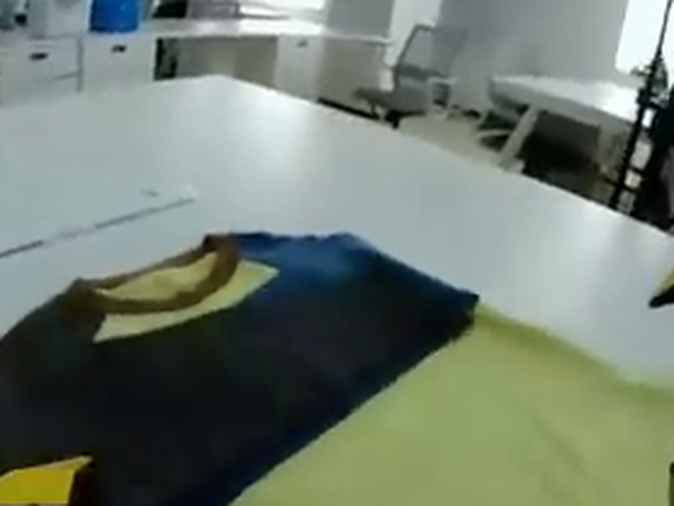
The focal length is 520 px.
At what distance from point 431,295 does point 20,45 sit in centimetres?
225.6

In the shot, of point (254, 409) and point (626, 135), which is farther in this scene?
point (626, 135)

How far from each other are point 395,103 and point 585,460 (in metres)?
3.114

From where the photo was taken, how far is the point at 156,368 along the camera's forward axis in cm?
28.0

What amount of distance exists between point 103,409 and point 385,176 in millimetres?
469

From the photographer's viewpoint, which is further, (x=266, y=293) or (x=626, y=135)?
(x=626, y=135)

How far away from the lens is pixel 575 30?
154.22 inches

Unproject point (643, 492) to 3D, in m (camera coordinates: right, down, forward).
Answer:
(0.164, 0.132, 0.223)

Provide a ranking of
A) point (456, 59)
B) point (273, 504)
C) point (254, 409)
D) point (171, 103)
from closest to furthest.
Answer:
point (273, 504)
point (254, 409)
point (171, 103)
point (456, 59)

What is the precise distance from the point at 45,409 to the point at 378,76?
3850 mm

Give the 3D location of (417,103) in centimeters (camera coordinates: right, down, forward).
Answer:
(49.7, -94.4, 313.1)

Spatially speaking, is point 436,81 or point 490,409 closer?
point 490,409

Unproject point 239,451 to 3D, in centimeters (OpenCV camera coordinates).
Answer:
(-4.8, 9.5, 23.4)

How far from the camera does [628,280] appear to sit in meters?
0.453

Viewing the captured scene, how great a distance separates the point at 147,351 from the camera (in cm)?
29.2

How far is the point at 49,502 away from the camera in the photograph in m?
0.084

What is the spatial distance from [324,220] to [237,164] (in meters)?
0.181

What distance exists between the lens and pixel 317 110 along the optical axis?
92.8 cm

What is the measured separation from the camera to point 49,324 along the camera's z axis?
300 millimetres

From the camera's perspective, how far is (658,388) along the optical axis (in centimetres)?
30.4

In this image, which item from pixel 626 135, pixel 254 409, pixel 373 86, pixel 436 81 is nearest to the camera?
pixel 254 409

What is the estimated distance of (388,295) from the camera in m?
0.374

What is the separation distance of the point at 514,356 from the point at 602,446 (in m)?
0.091
